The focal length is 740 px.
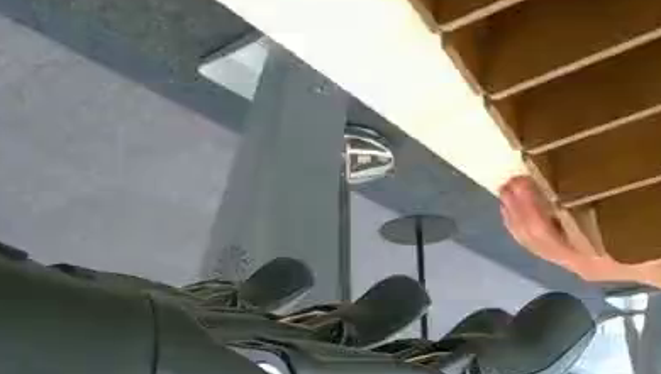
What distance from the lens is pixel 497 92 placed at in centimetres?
22.5

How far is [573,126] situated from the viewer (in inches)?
9.16

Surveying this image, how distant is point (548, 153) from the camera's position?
256 mm

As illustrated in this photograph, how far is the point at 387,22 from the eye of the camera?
1.207ft

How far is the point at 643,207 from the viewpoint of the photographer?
266mm

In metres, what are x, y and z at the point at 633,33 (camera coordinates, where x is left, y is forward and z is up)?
(-0.087, 0.204, 0.045)

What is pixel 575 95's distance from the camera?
236 mm

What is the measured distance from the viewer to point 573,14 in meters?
0.219

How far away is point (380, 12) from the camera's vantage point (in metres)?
0.360

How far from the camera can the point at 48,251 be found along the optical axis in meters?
2.868
